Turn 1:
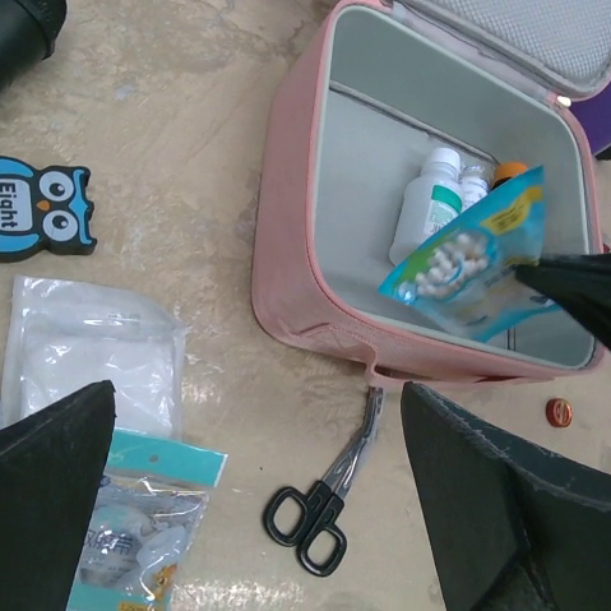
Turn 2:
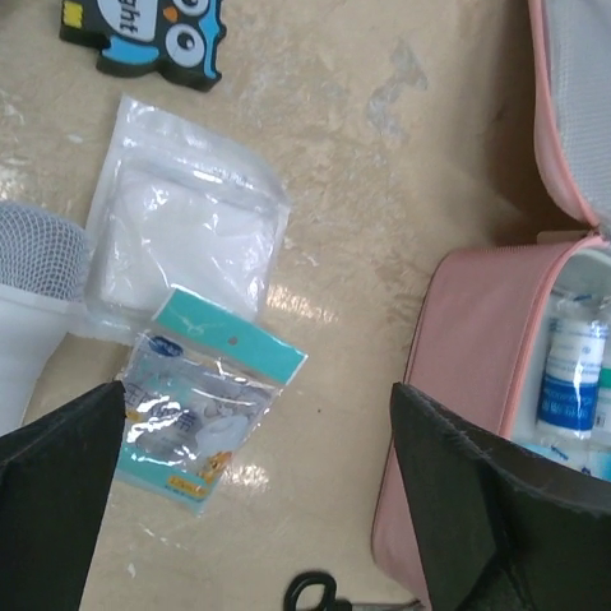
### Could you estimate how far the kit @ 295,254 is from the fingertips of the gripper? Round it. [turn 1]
5 inches

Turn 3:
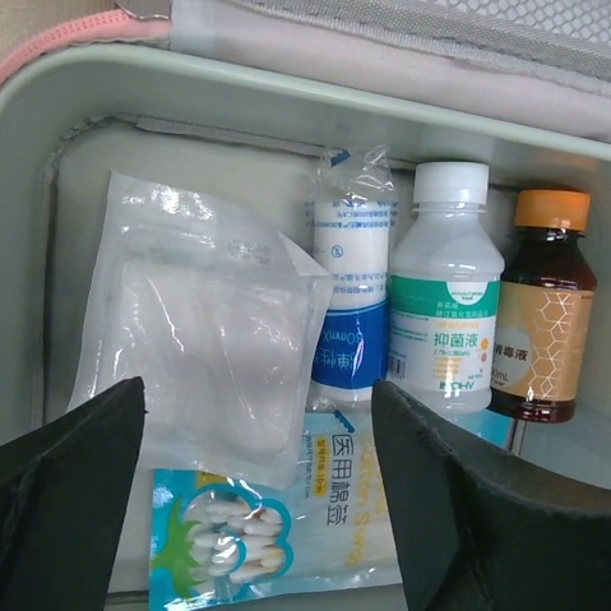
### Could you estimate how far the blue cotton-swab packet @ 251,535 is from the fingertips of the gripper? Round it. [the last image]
4 inches

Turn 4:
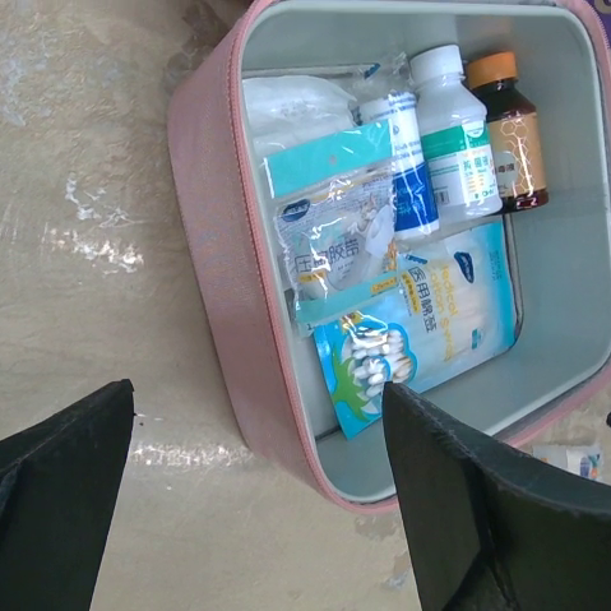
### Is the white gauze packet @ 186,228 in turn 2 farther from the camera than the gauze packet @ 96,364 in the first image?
No

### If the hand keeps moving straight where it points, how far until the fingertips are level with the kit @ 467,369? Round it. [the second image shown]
3 inches

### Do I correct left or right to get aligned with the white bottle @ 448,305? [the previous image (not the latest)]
Right

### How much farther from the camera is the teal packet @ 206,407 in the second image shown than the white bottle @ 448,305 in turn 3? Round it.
2 inches

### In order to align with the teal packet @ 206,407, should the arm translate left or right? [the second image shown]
Left

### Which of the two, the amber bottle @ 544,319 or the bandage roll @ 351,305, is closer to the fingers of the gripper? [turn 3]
The bandage roll

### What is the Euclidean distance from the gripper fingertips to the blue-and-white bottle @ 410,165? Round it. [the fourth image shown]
7 inches

